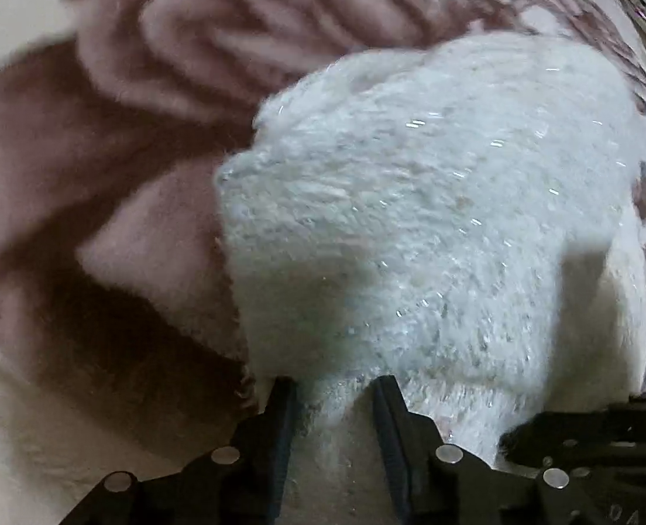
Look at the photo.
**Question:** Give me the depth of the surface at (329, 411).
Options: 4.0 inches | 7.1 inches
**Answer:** 4.0 inches

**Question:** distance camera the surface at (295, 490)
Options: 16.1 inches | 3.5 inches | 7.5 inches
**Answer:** 3.5 inches

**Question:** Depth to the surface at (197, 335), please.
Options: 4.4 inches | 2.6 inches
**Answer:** 4.4 inches

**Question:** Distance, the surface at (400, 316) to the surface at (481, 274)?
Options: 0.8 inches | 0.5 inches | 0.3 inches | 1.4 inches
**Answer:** 1.4 inches

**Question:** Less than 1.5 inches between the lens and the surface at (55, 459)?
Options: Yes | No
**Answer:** No

